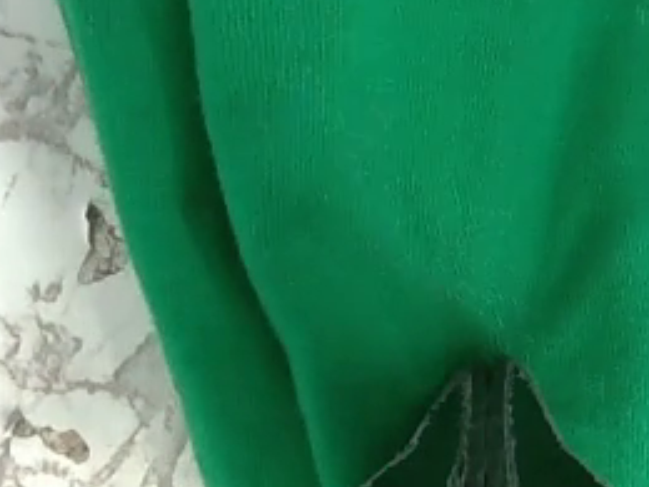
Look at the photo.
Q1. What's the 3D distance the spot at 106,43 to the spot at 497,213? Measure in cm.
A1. 5.7 centimetres or so.

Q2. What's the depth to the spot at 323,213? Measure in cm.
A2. Estimated at 13.4 centimetres.

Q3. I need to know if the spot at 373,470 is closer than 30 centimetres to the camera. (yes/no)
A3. yes

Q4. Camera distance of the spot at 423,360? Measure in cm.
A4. 14.3 centimetres from the camera.

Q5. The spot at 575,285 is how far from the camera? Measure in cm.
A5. Depth: 14.5 centimetres.

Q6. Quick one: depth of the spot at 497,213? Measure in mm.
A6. 140 millimetres from the camera.

